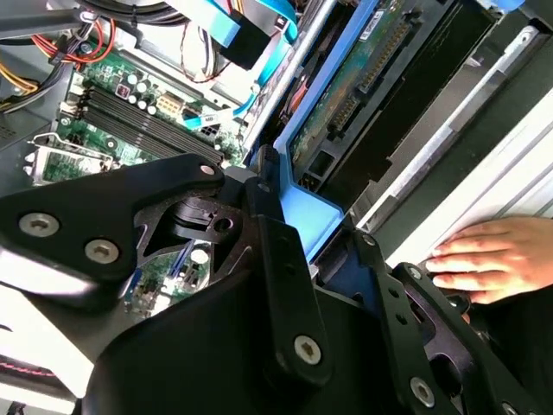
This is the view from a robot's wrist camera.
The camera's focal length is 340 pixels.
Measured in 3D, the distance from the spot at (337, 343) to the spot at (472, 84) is 146 mm.
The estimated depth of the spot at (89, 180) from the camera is 81 mm.
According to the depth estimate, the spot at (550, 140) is 347 mm from the camera.
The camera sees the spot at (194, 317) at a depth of 68 mm.
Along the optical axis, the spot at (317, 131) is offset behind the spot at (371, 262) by 27 mm.
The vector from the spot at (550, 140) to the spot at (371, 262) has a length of 352 mm.
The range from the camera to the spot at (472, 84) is 161 mm.
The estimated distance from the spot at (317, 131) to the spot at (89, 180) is 90 mm.
